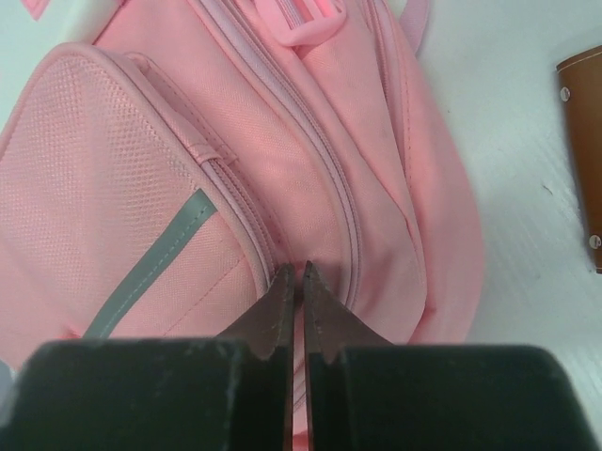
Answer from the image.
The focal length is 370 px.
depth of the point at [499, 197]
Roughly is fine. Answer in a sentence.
The estimated depth of the point at [499, 197] from the camera is 0.21m.
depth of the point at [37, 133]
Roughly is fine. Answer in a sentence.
The estimated depth of the point at [37, 133] from the camera is 0.17m.
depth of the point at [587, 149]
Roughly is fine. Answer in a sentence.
The estimated depth of the point at [587, 149] from the camera is 0.18m.
